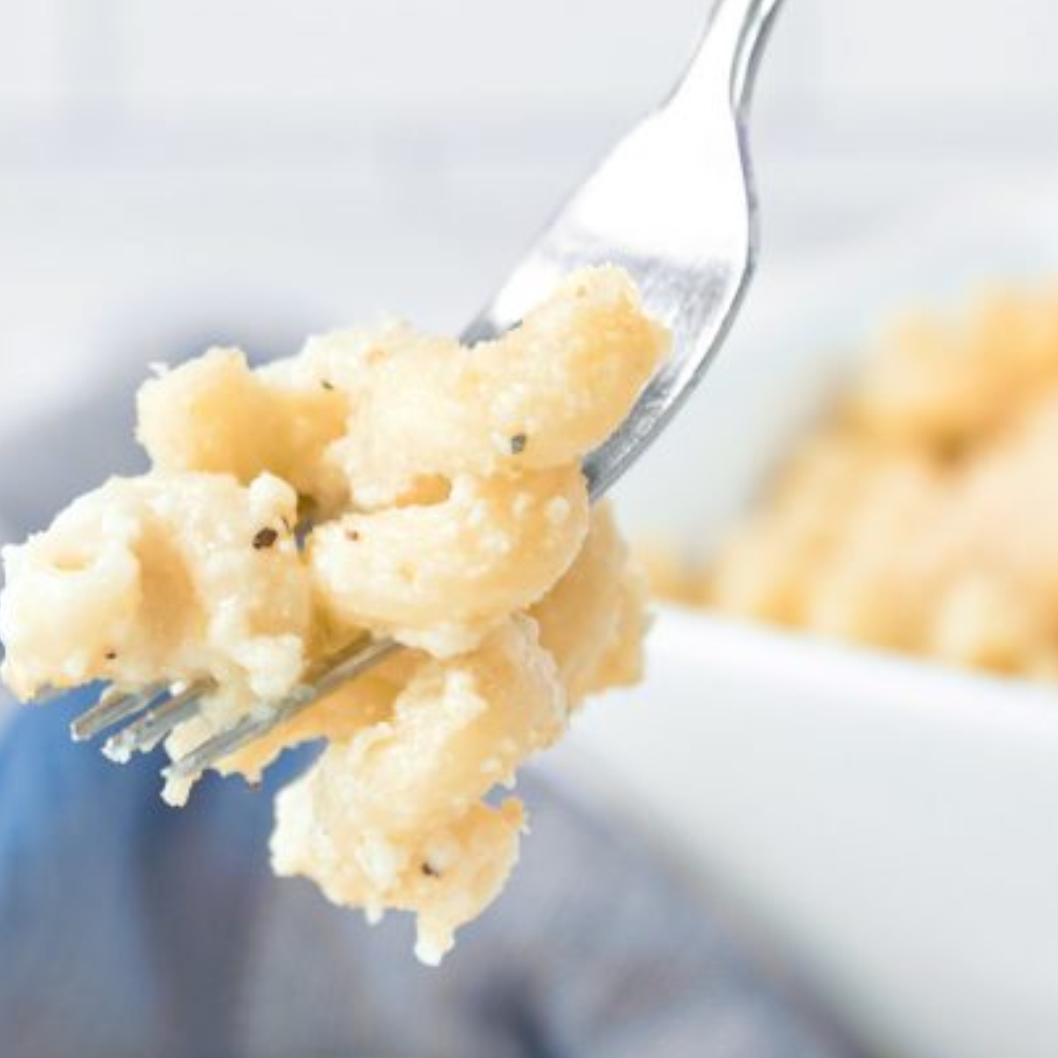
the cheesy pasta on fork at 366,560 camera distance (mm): 441
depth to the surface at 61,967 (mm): 629
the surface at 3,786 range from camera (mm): 634
